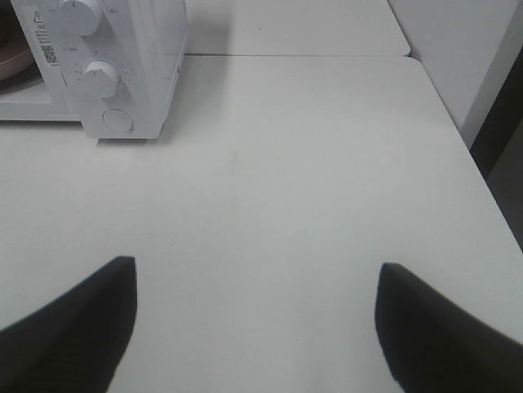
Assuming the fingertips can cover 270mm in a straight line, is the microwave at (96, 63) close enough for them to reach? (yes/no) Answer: no
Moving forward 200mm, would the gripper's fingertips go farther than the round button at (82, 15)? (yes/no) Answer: no
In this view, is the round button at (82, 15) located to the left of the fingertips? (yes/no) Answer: yes
